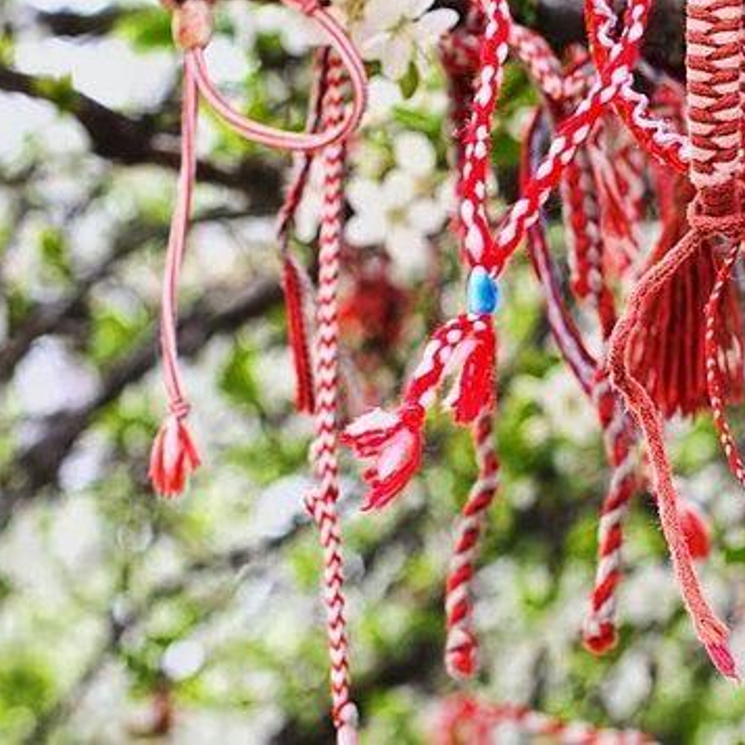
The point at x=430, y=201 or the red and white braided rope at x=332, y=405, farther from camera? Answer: the point at x=430, y=201
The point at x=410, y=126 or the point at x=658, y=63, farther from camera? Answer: the point at x=410, y=126
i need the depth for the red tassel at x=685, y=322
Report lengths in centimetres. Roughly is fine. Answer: 64 cm
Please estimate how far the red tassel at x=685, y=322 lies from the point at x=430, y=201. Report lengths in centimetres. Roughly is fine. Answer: 22 cm
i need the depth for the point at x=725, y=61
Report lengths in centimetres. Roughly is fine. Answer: 57 cm
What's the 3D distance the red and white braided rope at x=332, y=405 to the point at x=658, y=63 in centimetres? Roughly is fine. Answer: 13 cm
